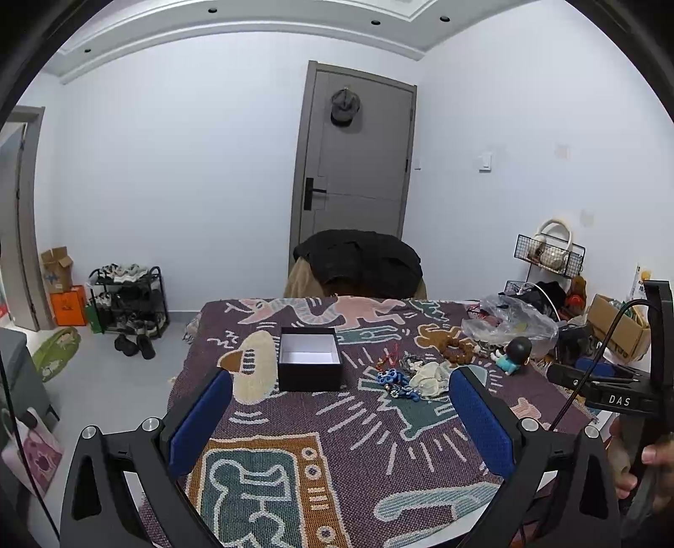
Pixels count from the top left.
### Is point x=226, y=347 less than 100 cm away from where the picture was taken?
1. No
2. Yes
2.

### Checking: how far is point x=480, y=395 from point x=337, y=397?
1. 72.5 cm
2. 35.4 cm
2.

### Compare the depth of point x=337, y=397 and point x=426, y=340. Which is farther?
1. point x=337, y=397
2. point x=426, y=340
2.

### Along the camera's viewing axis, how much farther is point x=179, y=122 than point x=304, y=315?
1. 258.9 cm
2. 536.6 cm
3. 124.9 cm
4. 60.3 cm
4.

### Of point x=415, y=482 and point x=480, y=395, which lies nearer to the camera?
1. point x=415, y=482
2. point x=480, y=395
2.

